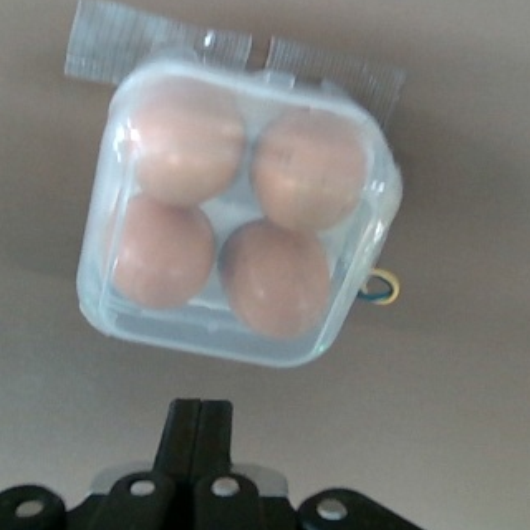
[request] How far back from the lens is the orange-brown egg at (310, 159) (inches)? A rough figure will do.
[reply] It's about 8 in away.
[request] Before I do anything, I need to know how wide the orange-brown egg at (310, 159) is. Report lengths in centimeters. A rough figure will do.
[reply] The orange-brown egg at (310, 159): about 4 cm.
